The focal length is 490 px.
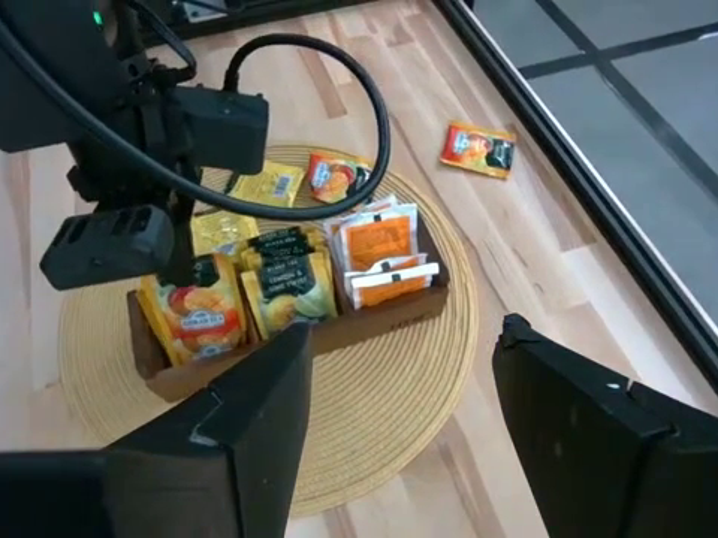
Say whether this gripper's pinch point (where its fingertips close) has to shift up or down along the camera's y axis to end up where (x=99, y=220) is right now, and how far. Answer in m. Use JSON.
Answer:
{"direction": "up", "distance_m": 0.041}

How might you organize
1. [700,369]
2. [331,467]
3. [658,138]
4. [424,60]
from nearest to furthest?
[331,467]
[700,369]
[424,60]
[658,138]

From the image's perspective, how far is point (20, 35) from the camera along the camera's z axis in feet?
0.524

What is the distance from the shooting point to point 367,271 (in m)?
0.361

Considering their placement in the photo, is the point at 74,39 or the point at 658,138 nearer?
the point at 74,39

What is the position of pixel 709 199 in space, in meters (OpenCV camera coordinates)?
(1.169, -0.232, 1.593)

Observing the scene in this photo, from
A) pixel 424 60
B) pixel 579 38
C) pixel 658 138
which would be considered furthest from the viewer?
pixel 579 38

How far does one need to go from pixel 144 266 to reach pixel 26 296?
29.8 centimetres

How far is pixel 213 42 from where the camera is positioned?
2.065 ft

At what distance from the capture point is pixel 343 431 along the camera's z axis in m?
0.384

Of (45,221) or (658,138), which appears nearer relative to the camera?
(45,221)

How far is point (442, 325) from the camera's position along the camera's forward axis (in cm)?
42.9

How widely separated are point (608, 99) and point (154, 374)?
197.6 centimetres

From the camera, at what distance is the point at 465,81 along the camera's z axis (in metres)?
0.594

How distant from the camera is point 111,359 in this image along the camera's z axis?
1.361 ft

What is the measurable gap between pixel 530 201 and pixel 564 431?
458mm

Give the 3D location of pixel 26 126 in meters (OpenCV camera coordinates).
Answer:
(-0.121, -0.052, 0.176)

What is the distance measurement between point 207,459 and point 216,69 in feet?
2.078

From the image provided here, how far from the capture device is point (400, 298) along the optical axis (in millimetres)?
383

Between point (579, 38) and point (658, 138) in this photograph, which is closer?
point (658, 138)

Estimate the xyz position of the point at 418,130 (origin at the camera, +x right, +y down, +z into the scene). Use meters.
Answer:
(0.067, -0.157, 0.551)

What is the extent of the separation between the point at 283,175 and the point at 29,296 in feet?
0.858

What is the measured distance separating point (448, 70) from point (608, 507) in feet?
2.005

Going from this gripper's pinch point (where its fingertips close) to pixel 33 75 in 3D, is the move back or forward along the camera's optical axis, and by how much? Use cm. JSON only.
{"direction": "forward", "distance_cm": 5.4}

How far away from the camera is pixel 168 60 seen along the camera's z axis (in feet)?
2.020

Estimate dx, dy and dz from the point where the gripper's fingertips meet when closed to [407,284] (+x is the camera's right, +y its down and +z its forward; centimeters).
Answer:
(2.5, -0.6, 26.3)

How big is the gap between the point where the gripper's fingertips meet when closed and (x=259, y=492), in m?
0.049
